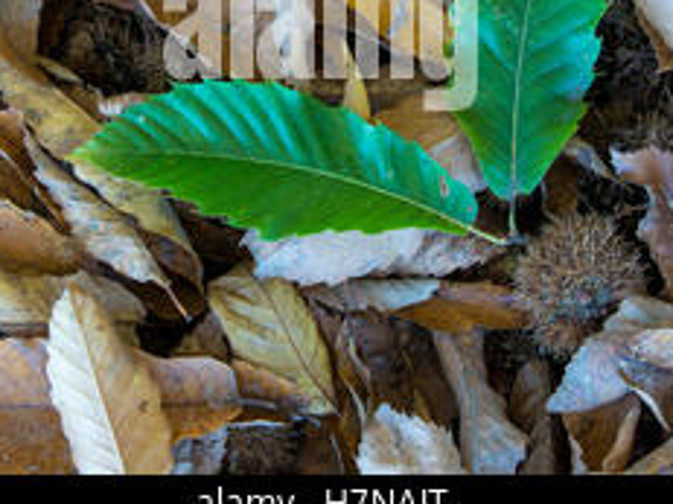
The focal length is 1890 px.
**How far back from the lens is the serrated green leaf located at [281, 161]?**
approx. 62cm

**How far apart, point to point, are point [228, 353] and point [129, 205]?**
approx. 6cm

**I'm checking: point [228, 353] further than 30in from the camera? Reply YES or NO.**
NO

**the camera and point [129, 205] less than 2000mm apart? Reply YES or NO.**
YES

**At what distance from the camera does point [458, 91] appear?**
approx. 64cm

